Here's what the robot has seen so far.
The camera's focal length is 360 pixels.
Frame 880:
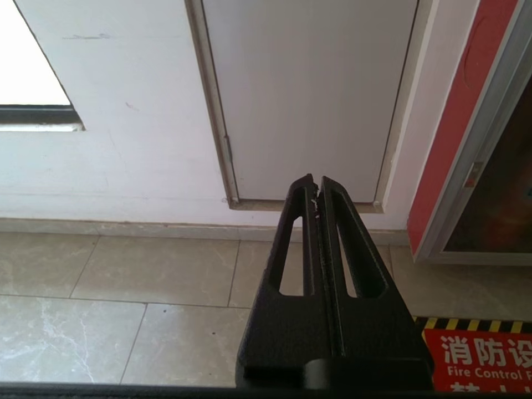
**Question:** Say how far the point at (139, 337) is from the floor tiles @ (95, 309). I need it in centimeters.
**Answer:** About 20.9 cm.

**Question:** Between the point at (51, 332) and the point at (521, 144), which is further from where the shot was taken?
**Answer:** The point at (51, 332).

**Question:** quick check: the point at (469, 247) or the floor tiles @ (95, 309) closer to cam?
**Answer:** The point at (469, 247).

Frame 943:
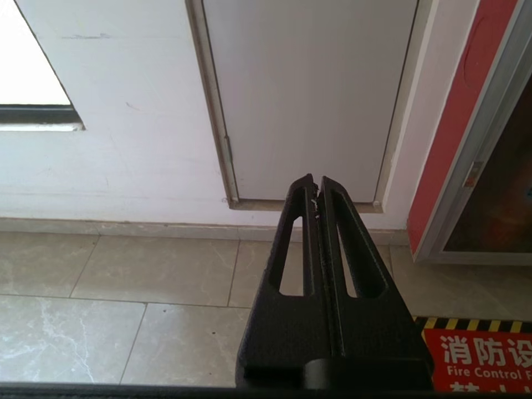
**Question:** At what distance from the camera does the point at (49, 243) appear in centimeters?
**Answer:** About 152.5 cm.

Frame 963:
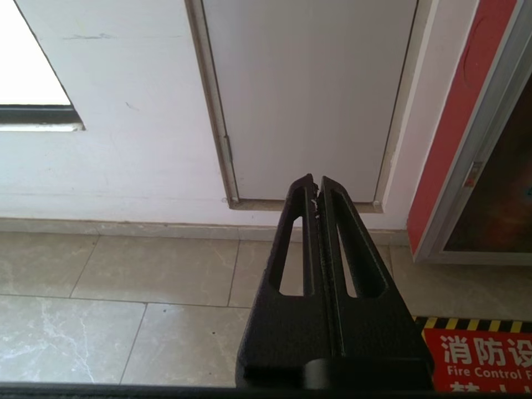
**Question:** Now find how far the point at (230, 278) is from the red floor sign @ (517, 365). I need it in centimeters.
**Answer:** About 98.3 cm.

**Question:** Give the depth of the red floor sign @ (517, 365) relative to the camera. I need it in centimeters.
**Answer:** About 106.3 cm.

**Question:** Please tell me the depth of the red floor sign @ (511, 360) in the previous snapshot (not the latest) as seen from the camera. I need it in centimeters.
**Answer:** About 107.5 cm.

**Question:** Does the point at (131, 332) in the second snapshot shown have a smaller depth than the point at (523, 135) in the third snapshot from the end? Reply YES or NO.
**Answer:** NO.

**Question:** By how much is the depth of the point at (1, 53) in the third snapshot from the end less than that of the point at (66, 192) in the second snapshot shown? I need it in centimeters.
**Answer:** 31.8 cm.

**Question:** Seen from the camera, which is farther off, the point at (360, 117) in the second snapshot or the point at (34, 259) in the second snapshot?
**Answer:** The point at (34, 259) in the second snapshot.

